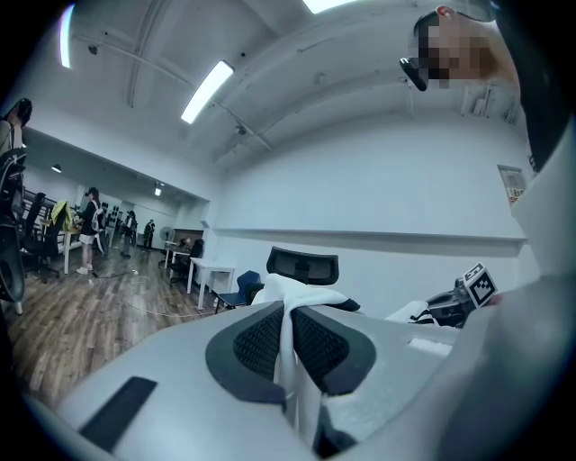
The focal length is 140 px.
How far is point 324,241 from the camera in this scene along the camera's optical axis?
1524mm

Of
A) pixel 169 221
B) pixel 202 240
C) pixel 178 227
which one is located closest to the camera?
pixel 202 240

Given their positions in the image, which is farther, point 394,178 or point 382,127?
point 382,127

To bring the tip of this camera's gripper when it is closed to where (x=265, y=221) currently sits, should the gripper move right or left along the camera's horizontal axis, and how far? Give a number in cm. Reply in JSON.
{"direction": "left", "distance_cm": 33.3}

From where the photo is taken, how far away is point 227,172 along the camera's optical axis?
3396 mm

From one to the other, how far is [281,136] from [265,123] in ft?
1.128

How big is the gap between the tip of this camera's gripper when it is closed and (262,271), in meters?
2.026

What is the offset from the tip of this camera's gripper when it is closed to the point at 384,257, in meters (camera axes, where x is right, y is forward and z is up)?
(0.894, 0.994, -0.192)

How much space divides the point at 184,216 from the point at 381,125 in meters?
7.140

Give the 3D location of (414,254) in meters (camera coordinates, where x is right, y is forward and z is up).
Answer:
(1.117, 0.940, -0.209)

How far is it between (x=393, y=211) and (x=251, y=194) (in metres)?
2.155

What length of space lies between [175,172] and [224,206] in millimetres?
1407

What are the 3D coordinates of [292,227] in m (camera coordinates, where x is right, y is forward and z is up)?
(0.051, 1.679, 0.042)

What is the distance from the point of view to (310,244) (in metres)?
1.632

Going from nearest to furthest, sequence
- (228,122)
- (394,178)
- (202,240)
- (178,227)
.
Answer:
(394,178) → (228,122) → (202,240) → (178,227)

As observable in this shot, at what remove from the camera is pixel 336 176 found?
1.470m

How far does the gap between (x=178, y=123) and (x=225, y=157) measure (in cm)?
135.3

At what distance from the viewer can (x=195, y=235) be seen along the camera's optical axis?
426.5cm

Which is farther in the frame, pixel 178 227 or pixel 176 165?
pixel 178 227

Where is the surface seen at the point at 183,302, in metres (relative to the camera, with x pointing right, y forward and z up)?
(-1.861, 1.901, -1.286)

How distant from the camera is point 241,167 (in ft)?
9.590

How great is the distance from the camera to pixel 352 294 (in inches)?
47.58

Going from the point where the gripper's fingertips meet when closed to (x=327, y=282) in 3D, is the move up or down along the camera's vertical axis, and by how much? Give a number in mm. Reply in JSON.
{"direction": "down", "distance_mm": 184}

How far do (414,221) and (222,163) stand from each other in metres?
3.923

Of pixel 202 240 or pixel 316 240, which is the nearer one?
pixel 316 240

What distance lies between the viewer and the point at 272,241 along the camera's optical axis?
79.50 inches

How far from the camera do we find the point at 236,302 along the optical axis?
165.7 cm
